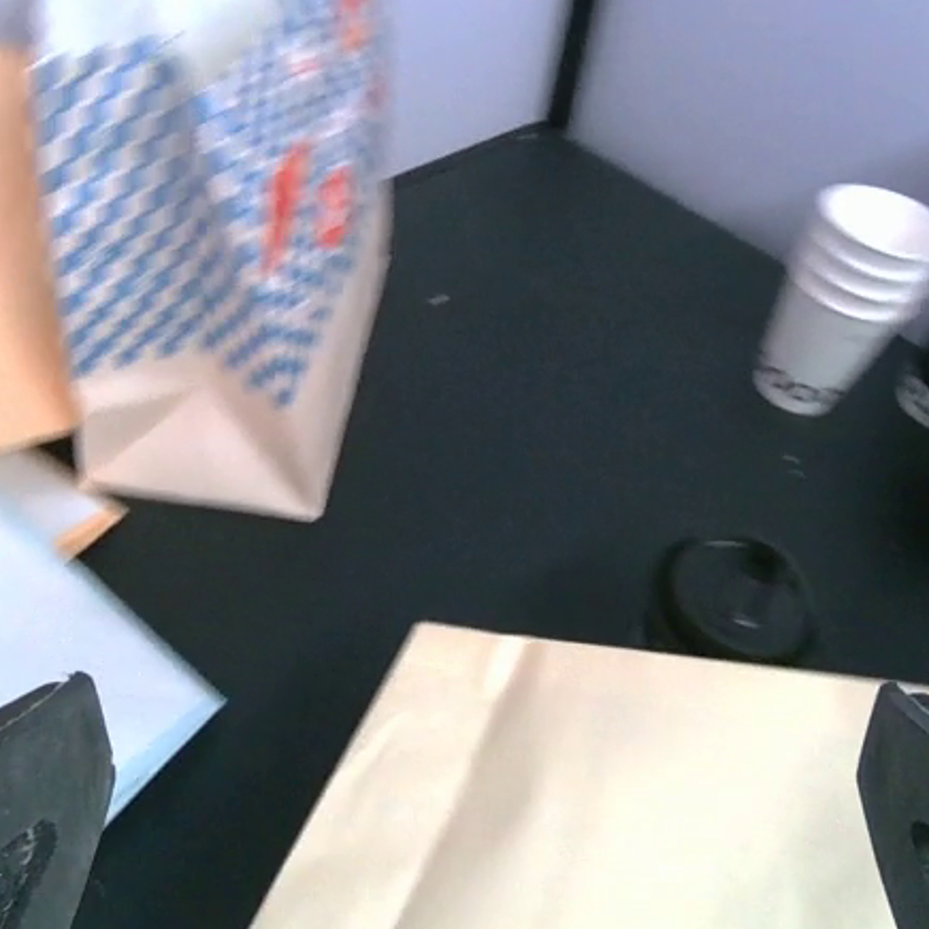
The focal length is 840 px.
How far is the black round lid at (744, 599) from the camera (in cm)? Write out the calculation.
Actual size ≈ 7.3 cm
Endpoints: (661, 599), (806, 599)
Size in pixels = 806 - 661 = 145 px
Depth = focal length × actual size / size in pixels = 840 × 7.3 / 145 = 42.3 cm
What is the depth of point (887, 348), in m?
0.73
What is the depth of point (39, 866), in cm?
8.3
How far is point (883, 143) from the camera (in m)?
0.73
